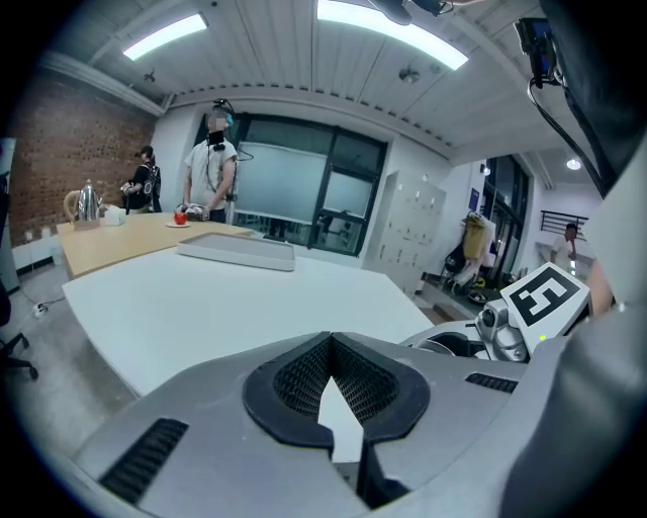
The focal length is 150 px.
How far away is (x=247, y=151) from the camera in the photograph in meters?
2.183

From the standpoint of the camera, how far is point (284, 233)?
2646 mm

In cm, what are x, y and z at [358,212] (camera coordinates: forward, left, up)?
(265.1, -55.0, 79.2)

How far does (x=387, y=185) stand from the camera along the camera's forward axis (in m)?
2.074

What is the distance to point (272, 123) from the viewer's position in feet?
6.975

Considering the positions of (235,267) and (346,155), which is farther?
(346,155)

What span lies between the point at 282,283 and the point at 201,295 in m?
0.181

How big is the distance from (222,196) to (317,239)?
5.942 ft

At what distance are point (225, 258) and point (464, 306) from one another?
290.8cm

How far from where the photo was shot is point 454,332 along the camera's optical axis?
129 millimetres

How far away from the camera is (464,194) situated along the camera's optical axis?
2361 mm

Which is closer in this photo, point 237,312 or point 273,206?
point 237,312

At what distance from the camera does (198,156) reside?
93.3cm

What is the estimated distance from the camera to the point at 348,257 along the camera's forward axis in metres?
2.736

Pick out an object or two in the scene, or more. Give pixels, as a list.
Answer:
- flat grey tray [235, 251]

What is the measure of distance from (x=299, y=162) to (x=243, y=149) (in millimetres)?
1068

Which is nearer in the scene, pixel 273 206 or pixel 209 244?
pixel 209 244

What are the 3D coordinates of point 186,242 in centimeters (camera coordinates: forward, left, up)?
(39.9, 46.6, 4.9)
